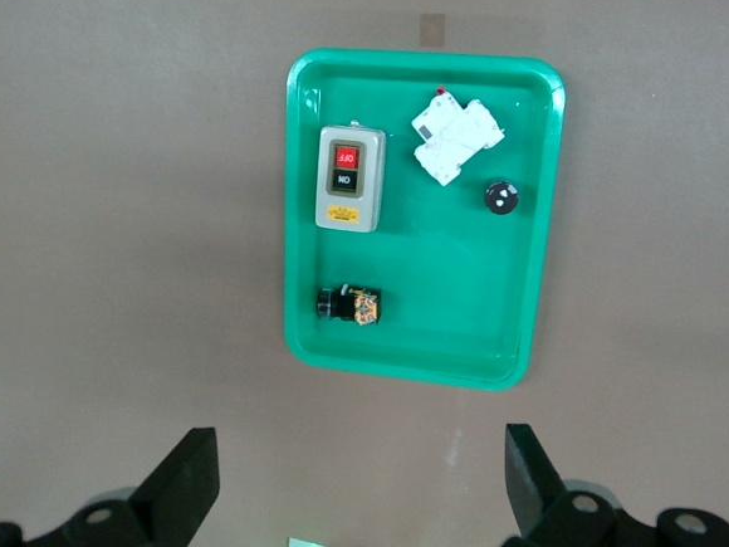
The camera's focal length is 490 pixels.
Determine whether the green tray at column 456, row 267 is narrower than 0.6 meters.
yes

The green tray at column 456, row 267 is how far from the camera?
The camera is 51.8 centimeters from the green tray at column 456, row 267.

